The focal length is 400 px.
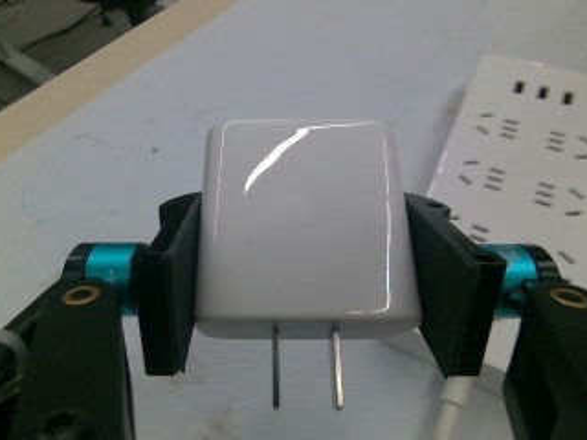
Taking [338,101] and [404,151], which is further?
[338,101]

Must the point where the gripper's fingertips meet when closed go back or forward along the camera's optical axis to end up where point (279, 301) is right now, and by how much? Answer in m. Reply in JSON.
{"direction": "back", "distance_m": 0.025}

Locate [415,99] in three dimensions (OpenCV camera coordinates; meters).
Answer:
(0.092, -0.091, 0.309)

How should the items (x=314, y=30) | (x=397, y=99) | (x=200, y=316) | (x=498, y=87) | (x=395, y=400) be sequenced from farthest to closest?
1. (x=314, y=30)
2. (x=397, y=99)
3. (x=498, y=87)
4. (x=395, y=400)
5. (x=200, y=316)

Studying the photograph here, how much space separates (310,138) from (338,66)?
0.256m

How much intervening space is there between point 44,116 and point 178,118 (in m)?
0.127

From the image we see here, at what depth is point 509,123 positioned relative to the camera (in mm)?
251

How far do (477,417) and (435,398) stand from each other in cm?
1.9

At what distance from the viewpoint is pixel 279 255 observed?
0.298ft

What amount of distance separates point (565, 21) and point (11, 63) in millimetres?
1675

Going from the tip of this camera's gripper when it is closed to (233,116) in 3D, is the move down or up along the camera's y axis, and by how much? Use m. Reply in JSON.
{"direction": "up", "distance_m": 0.083}

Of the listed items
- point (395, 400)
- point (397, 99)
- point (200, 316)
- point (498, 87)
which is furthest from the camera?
point (397, 99)

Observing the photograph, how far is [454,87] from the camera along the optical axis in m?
0.316

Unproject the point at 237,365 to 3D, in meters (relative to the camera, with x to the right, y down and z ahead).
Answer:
(-0.029, 0.076, 0.204)

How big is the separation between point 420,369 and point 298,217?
5.68 inches

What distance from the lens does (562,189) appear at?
0.733 ft

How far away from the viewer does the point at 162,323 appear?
73 millimetres

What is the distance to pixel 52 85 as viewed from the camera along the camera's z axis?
35.7 centimetres

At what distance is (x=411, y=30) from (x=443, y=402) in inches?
12.15

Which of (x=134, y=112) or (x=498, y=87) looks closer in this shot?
(x=498, y=87)

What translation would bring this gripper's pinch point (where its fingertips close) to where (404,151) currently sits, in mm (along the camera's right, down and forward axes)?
(74, -49, 169)

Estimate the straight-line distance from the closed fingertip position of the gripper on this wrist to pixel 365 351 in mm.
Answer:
121

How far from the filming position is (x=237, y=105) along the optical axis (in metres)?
0.314

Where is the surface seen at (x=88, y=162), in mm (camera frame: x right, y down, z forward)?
(-154, -43, 287)

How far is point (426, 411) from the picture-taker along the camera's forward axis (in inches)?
7.53

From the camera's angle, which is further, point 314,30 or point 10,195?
point 314,30

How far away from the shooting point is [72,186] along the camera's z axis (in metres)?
0.275
